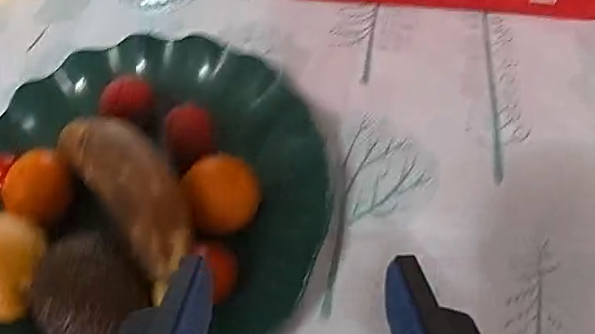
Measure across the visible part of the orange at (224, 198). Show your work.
True span: about 4.1 cm
Edge pixels: (209, 155), (236, 231)
Span in pixels = sqrt((236 - 209)^2 + (231 - 155)^2) = 81 px
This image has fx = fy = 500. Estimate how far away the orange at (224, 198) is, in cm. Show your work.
Depth = focal length * true span / span in pixels = 500 * 4.1 / 81 = 25.3 cm
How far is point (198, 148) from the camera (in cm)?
27.1
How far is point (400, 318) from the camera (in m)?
0.106
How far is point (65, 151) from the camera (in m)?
0.263
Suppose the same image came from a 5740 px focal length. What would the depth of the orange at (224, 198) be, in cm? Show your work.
Depth = focal length * true span / span in pixels = 5740 * 4.1 / 81 = 290.5 cm
